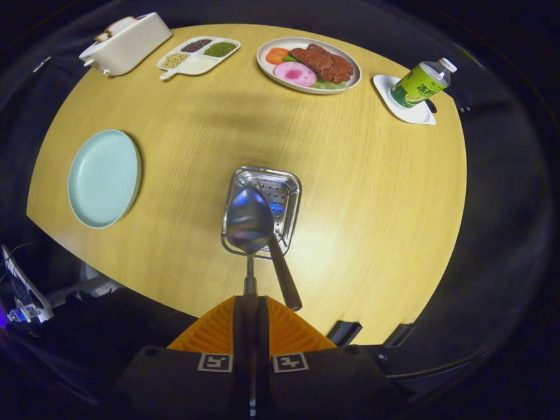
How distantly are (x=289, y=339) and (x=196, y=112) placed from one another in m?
0.377

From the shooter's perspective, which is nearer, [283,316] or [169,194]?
[283,316]

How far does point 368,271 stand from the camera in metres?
0.307

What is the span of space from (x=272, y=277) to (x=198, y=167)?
0.226 meters

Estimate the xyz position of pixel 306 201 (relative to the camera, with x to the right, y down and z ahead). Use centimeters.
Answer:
(3.8, -1.4, 30.0)

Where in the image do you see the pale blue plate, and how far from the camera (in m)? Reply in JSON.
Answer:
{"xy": [103, 177], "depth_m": 0.282}

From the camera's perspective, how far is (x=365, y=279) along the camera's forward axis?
30.7 centimetres

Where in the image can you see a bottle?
(419, 83)

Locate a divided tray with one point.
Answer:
[198,56]

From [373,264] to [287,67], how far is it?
427mm

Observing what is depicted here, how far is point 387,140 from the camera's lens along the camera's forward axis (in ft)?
1.004

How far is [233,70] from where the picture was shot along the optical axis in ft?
1.001

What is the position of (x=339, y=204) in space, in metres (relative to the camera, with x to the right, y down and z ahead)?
(0.090, -0.009, 0.302)

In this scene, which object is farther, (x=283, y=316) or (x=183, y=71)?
(x=183, y=71)

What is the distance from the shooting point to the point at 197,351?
0.065m

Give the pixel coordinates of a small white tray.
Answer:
[414, 114]

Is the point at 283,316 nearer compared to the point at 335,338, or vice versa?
the point at 283,316

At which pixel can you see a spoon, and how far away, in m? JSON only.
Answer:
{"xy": [248, 221], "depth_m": 0.153}

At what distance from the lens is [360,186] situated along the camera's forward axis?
303mm

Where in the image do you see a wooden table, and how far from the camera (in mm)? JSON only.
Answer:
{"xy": [348, 193], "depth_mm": 302}

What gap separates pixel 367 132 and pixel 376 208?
0.147 m

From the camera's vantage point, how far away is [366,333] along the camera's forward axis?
0.314 m

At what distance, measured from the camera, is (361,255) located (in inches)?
12.00
